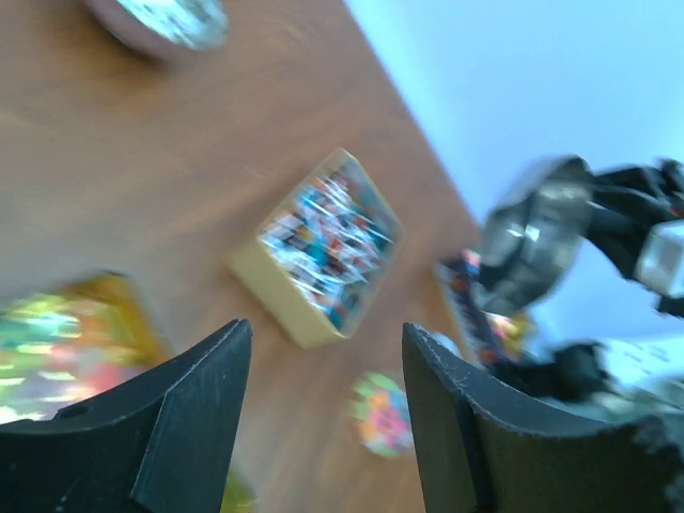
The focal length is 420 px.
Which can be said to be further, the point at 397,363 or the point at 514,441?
the point at 397,363

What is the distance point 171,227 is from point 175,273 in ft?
0.126

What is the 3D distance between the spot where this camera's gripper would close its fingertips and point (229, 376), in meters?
0.041

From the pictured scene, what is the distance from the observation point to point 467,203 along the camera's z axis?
87.8 centimetres

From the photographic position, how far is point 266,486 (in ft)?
1.031

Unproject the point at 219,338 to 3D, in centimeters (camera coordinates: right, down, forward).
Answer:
(-3.7, 2.2, 11.8)

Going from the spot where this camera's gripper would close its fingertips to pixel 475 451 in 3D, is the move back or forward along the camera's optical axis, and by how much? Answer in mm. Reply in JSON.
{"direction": "back", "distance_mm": 82}

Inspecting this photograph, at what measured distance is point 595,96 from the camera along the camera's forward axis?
687 millimetres

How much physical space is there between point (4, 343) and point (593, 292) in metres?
0.957

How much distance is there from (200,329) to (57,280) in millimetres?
99

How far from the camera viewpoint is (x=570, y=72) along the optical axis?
0.686 metres

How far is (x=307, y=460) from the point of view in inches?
13.74

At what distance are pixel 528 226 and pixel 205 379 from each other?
27.8 centimetres

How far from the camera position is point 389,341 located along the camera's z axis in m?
0.489

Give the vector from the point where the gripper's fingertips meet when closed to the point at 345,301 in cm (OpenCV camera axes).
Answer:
(0.5, 1.8, 27.7)

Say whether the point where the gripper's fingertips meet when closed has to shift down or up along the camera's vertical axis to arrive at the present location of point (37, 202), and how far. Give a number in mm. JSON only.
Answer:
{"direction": "up", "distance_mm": 61}

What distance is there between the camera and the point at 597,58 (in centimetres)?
66.0

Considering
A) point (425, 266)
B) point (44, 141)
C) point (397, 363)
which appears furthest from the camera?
point (425, 266)

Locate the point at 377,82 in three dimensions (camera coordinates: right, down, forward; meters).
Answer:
(0.049, -0.300, 0.704)

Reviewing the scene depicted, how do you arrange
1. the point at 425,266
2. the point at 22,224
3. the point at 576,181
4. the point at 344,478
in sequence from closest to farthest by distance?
the point at 22,224 < the point at 576,181 < the point at 344,478 < the point at 425,266

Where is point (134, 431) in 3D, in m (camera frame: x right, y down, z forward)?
(-0.033, 0.027, 0.064)

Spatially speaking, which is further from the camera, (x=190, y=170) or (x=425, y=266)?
(x=425, y=266)

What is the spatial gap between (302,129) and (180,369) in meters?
0.446

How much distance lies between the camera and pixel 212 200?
14.40 inches

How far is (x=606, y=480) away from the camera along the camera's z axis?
0.039m

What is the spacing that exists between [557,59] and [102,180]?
2.318ft

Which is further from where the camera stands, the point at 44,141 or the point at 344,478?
the point at 344,478
